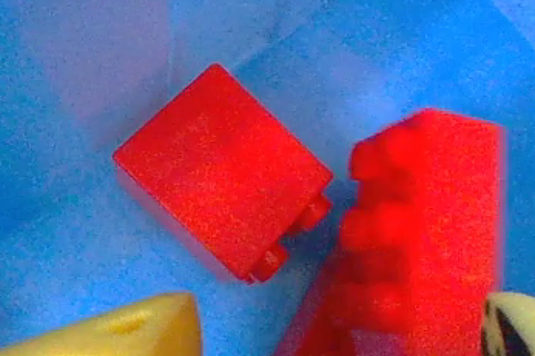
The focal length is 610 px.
Prompt: Would a finger opening of 9 cm be too small for the squarer red brick located at column 224, row 168?
a. No
b. Yes
Response: a. No

Prompt: Going by the photo, to move the squarer red brick located at column 224, row 168 to where the long red studded brick located at column 409, row 296 is, would you go right or left?
a. left
b. right
Response: b. right

Prompt: Starting at the squarer red brick located at column 224, row 168 in the picture, would you move down or up to reach the long red studded brick located at column 409, row 296?
a. down
b. up
Response: a. down

